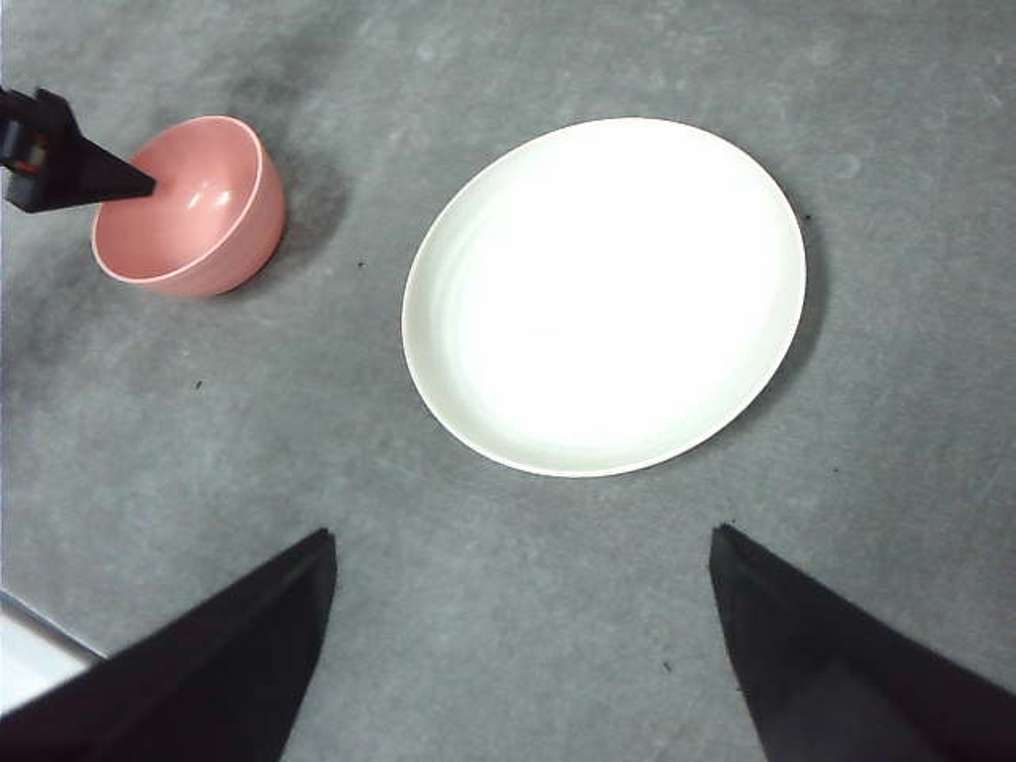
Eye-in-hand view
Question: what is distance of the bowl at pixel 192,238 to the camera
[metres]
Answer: 0.48

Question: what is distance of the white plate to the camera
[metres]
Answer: 0.37

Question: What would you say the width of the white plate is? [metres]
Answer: 0.20

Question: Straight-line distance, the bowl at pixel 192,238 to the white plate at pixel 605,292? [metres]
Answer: 0.29

